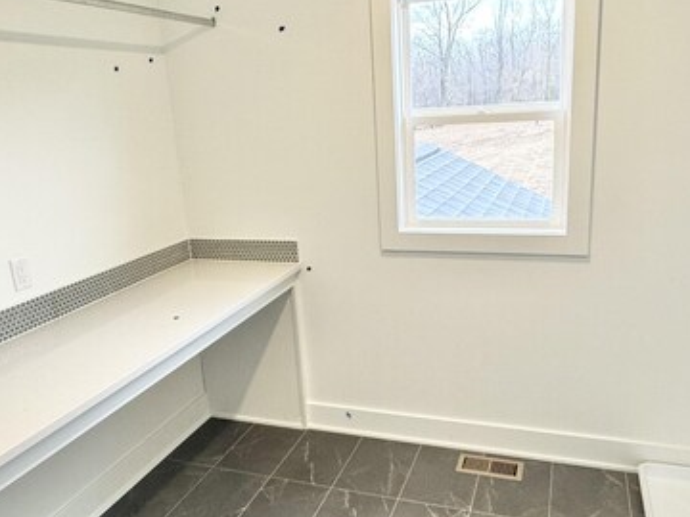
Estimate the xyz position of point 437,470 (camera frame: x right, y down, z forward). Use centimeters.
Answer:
(40, 91, 246)

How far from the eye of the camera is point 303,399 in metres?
2.81

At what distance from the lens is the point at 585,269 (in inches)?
87.3

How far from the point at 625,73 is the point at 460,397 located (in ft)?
4.81

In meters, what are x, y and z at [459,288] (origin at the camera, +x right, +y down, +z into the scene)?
(0.49, 0.13, 2.42)

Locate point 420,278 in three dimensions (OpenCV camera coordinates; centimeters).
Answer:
(33, 9, 247)

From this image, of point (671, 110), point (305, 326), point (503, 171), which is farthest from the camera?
point (305, 326)

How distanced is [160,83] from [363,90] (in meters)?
0.95

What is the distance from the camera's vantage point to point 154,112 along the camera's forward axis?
259 centimetres

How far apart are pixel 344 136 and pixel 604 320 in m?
1.29

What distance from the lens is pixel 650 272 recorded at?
2.14 meters

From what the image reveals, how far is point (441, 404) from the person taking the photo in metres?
2.60

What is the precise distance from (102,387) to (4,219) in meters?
0.77

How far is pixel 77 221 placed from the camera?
224cm

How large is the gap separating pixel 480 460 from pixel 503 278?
0.82 metres

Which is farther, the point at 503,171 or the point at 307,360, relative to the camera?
the point at 307,360

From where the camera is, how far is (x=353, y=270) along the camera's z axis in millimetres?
2574

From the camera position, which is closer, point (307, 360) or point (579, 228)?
point (579, 228)

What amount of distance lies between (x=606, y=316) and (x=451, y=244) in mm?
671

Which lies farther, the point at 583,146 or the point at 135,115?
the point at 135,115

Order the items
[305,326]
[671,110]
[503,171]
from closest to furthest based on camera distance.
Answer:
[671,110]
[503,171]
[305,326]

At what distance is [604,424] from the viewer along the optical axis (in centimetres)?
235

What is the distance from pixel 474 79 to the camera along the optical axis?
2.27 meters
